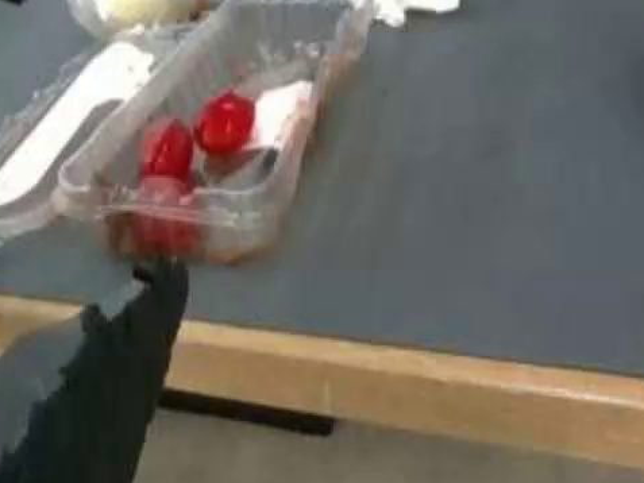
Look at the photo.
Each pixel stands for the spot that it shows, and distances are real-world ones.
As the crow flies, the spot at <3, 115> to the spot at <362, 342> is 0.289 metres.
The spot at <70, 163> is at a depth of 0.310 metres.
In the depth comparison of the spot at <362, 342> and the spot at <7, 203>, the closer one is the spot at <362, 342>.
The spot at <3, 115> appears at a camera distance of 0.435 metres.
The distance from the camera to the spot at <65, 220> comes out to 0.336 metres.
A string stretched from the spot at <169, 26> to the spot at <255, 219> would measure 0.241 metres.
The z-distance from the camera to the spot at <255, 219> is 0.284 metres.
